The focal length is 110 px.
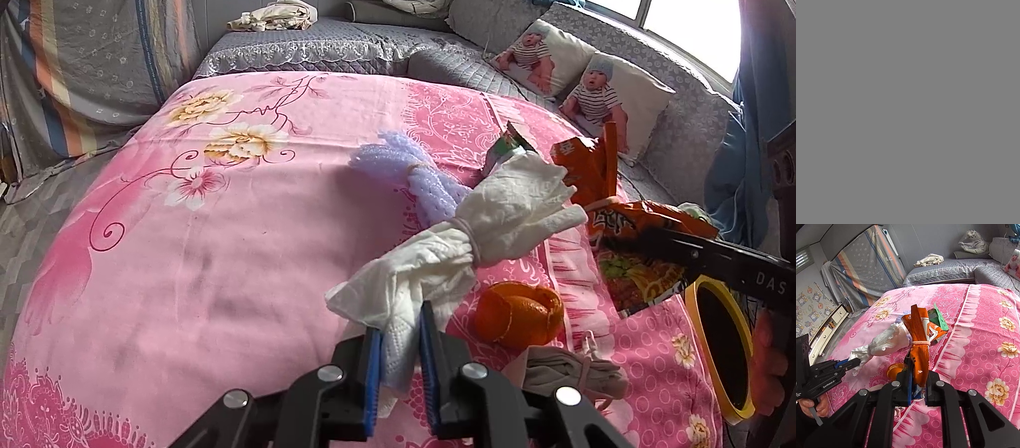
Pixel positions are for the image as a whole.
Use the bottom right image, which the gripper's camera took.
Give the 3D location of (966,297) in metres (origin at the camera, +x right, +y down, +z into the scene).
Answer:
(0.193, -0.131, 0.301)

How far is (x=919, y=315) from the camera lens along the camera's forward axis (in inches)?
4.45

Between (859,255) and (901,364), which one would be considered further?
(859,255)

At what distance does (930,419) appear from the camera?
0.443ft

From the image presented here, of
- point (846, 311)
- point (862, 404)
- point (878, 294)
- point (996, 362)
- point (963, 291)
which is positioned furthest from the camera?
point (846, 311)

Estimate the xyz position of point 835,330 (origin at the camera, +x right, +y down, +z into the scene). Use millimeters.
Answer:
(-1929, -140, 2305)

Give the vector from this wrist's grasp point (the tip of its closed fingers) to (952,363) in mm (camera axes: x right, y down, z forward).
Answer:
(76, 18, 65)

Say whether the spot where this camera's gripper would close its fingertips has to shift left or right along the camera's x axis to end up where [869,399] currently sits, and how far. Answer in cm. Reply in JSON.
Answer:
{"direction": "left", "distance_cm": 4.3}

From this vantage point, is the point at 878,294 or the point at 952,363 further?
the point at 878,294

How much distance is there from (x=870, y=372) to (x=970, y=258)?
209.3cm

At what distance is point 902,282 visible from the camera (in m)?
1.817

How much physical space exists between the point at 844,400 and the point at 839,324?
283.6 centimetres

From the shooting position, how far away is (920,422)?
13.9cm

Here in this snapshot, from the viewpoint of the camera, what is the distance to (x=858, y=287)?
2.061 meters

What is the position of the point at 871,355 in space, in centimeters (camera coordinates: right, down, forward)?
(-7.6, 3.9, 20.6)

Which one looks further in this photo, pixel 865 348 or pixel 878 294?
pixel 878 294

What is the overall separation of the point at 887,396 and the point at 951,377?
150 mm

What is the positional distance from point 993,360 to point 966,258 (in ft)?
6.480

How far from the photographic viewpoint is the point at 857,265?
164.9cm

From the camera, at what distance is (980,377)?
0.143 meters

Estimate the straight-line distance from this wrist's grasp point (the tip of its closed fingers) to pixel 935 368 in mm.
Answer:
94

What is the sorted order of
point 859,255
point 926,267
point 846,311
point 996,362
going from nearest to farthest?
point 996,362, point 926,267, point 859,255, point 846,311

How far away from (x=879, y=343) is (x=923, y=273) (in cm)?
134.0

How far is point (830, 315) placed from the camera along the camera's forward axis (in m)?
2.222

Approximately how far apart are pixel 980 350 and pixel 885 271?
80.27 inches

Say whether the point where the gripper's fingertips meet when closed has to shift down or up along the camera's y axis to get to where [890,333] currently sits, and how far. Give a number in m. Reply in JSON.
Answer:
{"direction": "up", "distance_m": 0.041}

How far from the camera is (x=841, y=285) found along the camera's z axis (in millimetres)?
2061
